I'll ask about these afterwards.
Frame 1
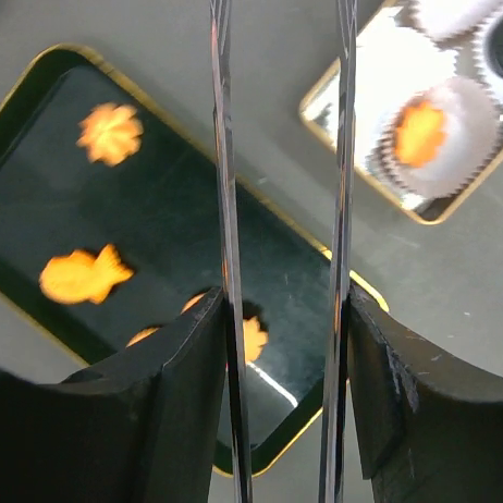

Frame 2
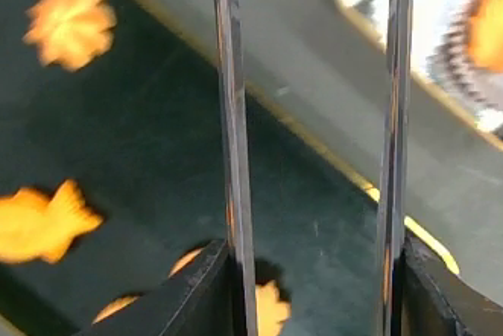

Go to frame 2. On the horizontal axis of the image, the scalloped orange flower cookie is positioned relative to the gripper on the left.
